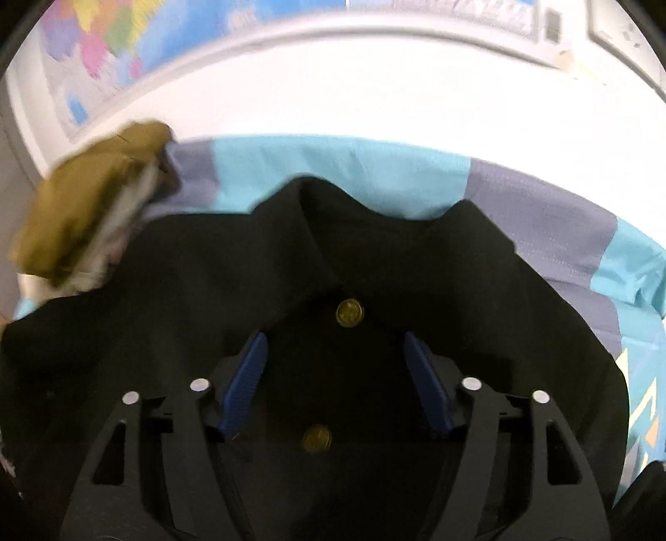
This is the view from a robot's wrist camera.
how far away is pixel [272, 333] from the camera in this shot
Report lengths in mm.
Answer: ~116 mm.
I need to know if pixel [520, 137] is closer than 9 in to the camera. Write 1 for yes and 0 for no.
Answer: 1
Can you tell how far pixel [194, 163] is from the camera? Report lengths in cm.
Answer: ~24.3 cm.
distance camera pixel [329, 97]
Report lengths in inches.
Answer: ~6.5 in.
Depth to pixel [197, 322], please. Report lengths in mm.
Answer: ~122 mm.
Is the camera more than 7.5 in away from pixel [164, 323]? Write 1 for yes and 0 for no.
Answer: 0
